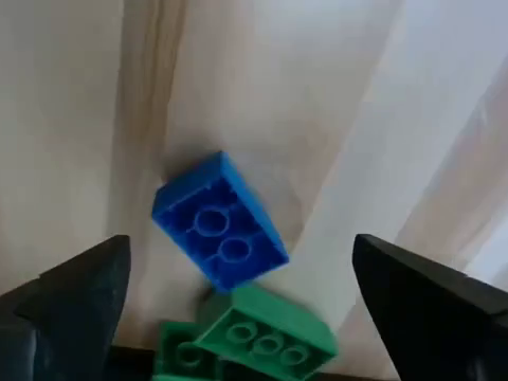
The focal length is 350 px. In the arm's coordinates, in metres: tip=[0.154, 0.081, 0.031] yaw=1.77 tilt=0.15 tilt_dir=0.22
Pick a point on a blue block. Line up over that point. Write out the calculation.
Blue block: pixel (219, 220)
Going straight down, the gripper lands at: (236, 209)
Offset right in the image ≈ -0.006 m
Offset up in the image ≈ -0.006 m
Image right, in the arm's axes = (cos(yaw), sin(yaw)) = (cos(1.77), sin(1.77)) = (-0.198, 0.980)
Image up, in the arm's axes = (-sin(yaw), cos(yaw)) = (-0.980, -0.198)
Move = offset right · image right + offset up · image up = -0.006 · (-0.198, 0.980) + (-0.006) · (-0.980, -0.198) = (0.007, -0.005) m
Goal = tip + move = (0.154, 0.081) + (0.007, -0.005) = (0.161, 0.076) m
Length of the move = √(0.007² + (-0.005)²) = 0.009 m
Lined up before moving (within 0.02 m)? 0.009 < 0.02, so yes
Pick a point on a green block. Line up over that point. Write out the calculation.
Green block: pixel (261, 337)
Going straight down, the gripper lands at: (236, 209)
Offset right in the image ≈ 0.017 m
Offset up in the image ≈ -0.078 m
Image right, in the arm's axes = (cos(yaw), sin(yaw)) = (cos(1.77), sin(1.77)) = (-0.198, 0.980)
Image up, in the arm's axes = (-sin(yaw), cos(yaw)) = (-0.980, -0.198)
Move = offset right · image right + offset up · image up = 0.017 · (-0.198, 0.980) + (-0.078) · (-0.980, -0.198) = (0.073, 0.032) m
Goal = tip + move = (0.154, 0.081) + (0.073, 0.032) = (0.227, 0.113) m
Length of the move = √(0.073² + 0.032²) = 0.080 m
Lined up before moving (within 0.02 m)? 0.080 ≥ 0.02, so no
